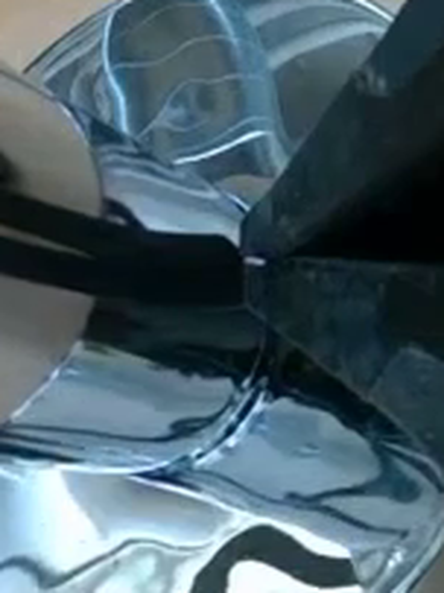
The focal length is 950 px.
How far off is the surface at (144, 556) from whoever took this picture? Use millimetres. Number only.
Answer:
147
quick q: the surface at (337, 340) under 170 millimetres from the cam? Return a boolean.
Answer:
True
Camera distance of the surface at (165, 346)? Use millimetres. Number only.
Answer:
120
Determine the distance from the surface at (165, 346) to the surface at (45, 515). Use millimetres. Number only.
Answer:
49
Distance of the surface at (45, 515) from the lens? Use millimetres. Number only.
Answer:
152
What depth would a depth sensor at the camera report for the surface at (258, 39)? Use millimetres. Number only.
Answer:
152
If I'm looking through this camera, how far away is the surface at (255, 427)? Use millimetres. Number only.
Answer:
139
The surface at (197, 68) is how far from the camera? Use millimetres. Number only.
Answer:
155
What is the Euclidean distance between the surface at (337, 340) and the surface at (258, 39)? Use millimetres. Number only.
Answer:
82
